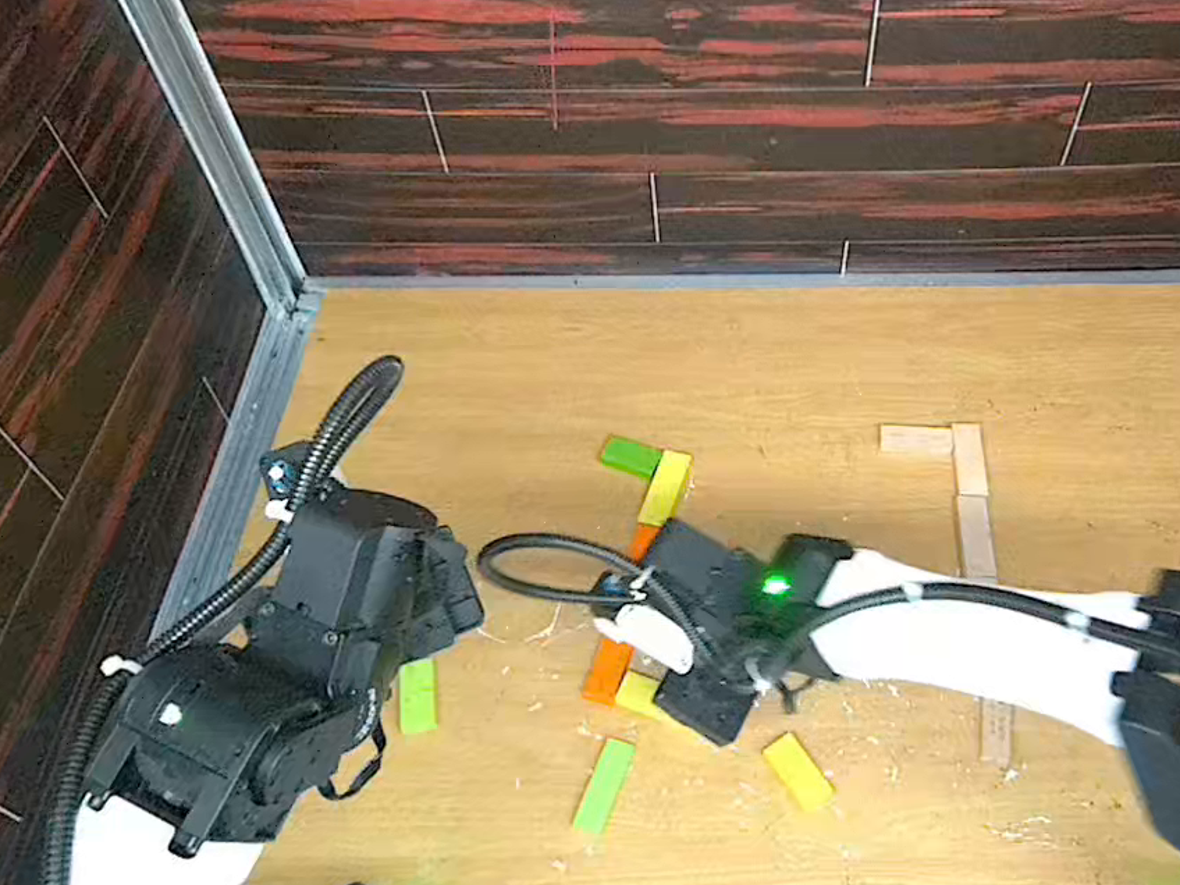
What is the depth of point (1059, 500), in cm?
102.9
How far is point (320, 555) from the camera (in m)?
0.485
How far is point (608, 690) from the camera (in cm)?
90.0
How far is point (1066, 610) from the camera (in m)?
0.510
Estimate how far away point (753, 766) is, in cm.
87.4
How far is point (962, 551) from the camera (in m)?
0.983
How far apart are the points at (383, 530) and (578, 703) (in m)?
0.456
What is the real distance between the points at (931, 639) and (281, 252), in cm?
95.5
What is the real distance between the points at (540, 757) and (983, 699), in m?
0.474
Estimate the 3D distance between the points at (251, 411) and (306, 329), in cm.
11.4
